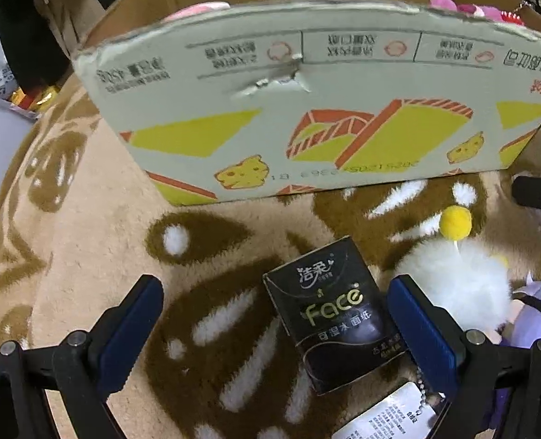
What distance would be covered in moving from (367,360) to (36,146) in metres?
0.39

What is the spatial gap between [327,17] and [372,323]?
0.394 ft

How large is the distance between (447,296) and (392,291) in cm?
2.5

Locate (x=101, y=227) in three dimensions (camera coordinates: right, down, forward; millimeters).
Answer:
(-117, 8, 172)

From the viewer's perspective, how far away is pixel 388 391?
0.391ft

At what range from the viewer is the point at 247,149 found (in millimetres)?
121

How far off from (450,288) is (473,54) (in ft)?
0.31

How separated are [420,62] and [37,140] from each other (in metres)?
0.40

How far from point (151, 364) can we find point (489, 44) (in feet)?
0.72

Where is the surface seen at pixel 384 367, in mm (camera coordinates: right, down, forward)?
(58, 78, 125)

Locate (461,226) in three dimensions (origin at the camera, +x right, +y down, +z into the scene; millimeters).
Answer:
(84, 5, 105)

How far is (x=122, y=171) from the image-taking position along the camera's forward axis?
18.9 cm

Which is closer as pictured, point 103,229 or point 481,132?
point 481,132

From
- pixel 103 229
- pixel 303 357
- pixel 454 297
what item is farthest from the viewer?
pixel 103 229

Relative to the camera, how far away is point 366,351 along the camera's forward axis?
0.11 m

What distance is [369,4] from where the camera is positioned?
0.06 metres

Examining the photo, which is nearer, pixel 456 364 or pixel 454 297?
pixel 456 364

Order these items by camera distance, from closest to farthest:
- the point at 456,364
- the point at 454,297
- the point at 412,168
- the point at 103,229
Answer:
the point at 456,364, the point at 454,297, the point at 412,168, the point at 103,229

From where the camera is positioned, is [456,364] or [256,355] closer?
[456,364]

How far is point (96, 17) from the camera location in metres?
0.60

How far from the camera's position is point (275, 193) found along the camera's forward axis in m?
0.16

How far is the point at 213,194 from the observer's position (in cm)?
15.4

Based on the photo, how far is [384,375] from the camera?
0.12 meters
